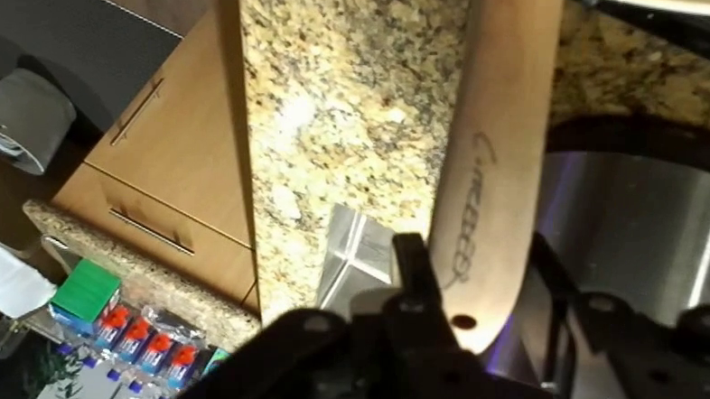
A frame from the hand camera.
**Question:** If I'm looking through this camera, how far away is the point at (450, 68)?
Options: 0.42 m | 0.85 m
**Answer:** 0.42 m

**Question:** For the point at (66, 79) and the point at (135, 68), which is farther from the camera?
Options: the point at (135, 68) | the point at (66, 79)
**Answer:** the point at (66, 79)

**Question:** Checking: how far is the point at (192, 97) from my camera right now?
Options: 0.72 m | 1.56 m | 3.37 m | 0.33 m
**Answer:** 1.56 m

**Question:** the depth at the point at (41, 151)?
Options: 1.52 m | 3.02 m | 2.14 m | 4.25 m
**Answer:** 3.02 m

